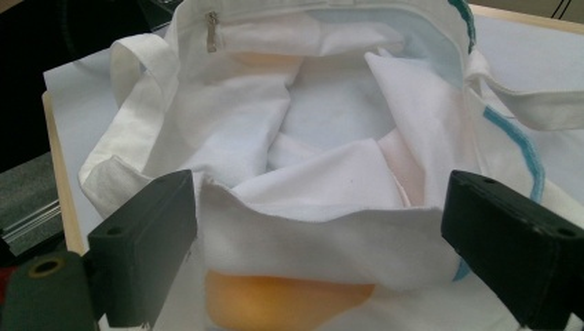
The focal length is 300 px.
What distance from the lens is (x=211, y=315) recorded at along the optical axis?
16.7 cm

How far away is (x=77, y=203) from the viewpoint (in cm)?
25.6

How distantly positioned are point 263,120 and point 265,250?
0.472ft

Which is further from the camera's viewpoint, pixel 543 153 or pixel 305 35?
pixel 305 35

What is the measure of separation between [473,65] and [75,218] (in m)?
0.31

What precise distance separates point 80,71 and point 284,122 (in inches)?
14.40

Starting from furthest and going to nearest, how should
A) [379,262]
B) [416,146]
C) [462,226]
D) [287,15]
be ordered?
[287,15]
[416,146]
[379,262]
[462,226]

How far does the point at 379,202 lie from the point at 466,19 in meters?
0.14

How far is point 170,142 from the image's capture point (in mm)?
255

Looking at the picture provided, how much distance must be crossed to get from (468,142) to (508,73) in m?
0.17

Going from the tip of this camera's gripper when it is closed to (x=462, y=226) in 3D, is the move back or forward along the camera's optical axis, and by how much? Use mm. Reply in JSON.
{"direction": "back", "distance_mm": 25}

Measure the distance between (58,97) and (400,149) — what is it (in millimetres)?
443

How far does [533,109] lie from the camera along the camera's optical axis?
0.17m

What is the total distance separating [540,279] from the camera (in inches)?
2.49

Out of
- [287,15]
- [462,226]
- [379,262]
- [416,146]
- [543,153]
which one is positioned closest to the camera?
[462,226]

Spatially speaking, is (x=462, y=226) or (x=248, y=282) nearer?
(x=462, y=226)

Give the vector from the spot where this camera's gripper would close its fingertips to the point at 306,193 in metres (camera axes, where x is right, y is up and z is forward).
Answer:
(0.001, -0.012, 0.082)

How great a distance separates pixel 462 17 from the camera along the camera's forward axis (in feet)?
0.66

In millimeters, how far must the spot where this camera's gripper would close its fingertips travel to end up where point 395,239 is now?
47

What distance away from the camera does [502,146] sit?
15.0cm

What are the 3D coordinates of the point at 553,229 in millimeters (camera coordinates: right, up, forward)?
(55, -14, 63)

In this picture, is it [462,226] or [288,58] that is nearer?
[462,226]

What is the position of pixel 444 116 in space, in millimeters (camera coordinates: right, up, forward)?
(96, 30, 187)

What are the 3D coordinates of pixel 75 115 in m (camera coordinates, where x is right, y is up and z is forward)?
(-0.262, 0.060, 0.359)

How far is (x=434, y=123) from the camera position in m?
0.18

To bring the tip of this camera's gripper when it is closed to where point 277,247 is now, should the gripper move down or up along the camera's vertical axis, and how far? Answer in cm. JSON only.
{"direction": "down", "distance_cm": 3.3}

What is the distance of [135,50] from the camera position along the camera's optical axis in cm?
19.5
